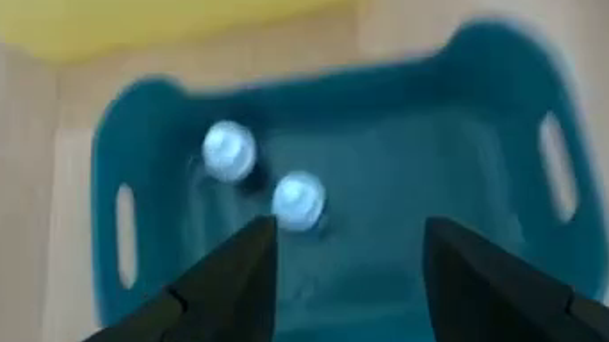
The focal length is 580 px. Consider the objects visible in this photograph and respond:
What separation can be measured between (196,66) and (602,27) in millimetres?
178

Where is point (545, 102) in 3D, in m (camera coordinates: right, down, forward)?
(0.079, -0.023, 0.189)

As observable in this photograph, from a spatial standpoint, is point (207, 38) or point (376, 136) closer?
point (376, 136)

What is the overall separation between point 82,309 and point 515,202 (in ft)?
0.589

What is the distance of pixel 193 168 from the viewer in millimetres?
241

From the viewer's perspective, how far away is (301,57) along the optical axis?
0.838 feet

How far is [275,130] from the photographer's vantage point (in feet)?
0.790

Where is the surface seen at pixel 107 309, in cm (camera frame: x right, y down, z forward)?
(-6.1, 4.3, 18.0)

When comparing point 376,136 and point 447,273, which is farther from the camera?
point 376,136

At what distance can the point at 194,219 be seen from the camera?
23.9cm

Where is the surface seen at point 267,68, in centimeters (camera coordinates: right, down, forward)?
(-1.6, -4.6, 25.6)

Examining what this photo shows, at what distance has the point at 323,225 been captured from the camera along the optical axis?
23.5 cm

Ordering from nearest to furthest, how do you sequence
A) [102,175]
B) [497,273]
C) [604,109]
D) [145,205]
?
[497,273], [102,175], [145,205], [604,109]

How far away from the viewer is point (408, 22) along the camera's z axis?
0.834 ft

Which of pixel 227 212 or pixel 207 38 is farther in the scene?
pixel 207 38

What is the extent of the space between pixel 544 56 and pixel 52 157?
0.206 m

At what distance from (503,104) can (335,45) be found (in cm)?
7.9

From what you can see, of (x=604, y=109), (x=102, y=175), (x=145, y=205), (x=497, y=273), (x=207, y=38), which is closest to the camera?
(x=497, y=273)

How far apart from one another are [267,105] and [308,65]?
41 mm

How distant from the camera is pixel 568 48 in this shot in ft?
0.799

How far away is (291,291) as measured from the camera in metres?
0.230

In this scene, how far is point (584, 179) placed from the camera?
6.87 inches

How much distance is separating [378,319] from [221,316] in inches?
6.47
